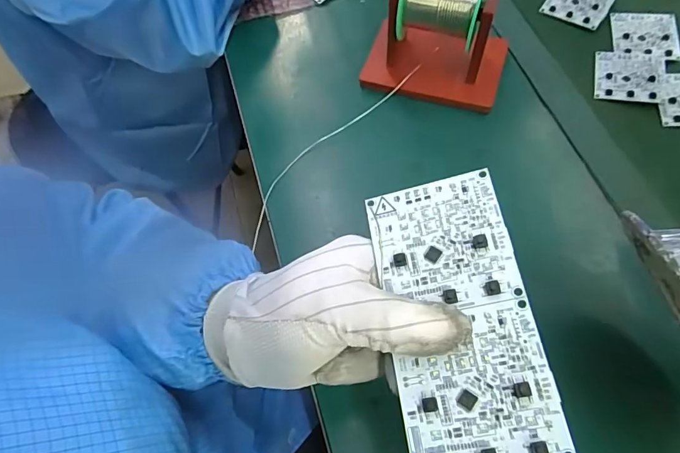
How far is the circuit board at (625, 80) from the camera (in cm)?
46.3
